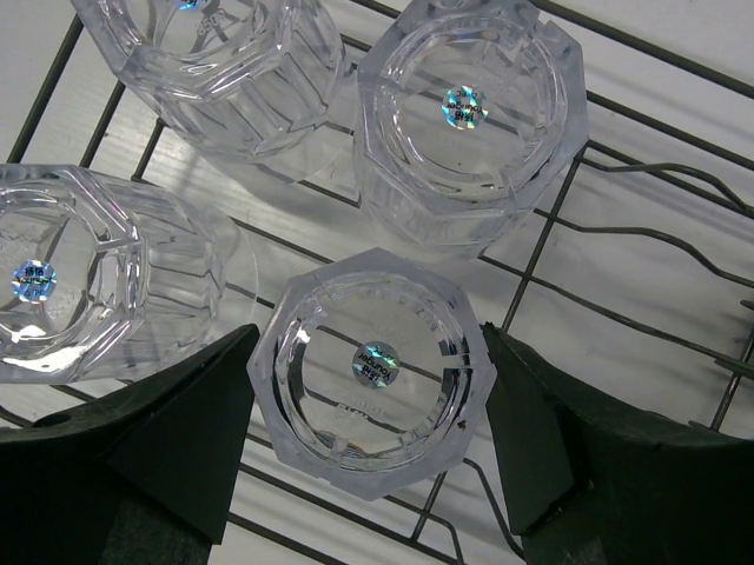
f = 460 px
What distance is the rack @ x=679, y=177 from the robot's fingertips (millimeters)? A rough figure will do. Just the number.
196
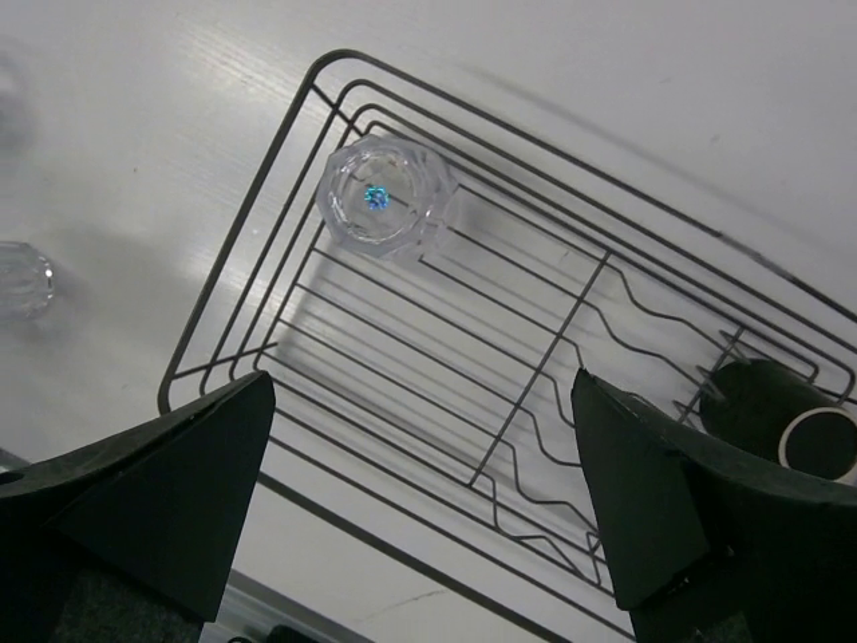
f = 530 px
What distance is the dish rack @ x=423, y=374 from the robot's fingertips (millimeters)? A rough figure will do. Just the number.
268
